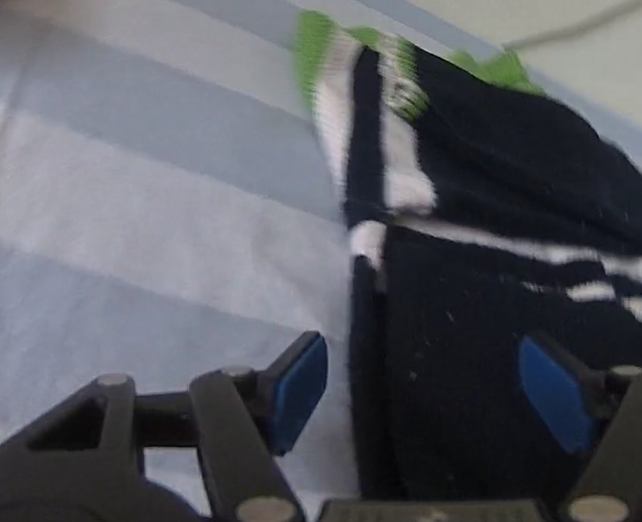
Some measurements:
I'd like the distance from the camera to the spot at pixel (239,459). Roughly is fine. 8 centimeters
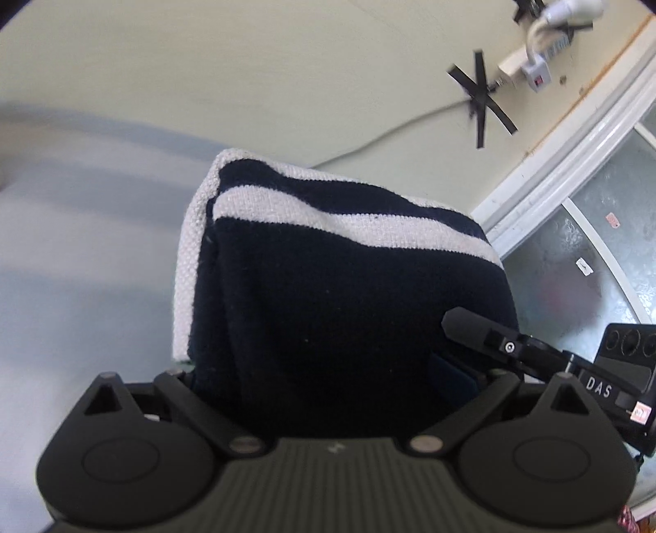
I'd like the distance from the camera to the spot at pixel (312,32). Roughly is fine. 27 centimeters
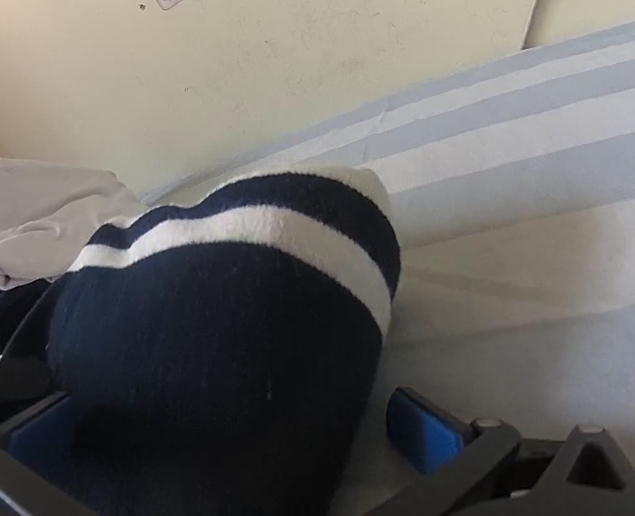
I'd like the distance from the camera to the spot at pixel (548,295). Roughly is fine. 16 centimeters
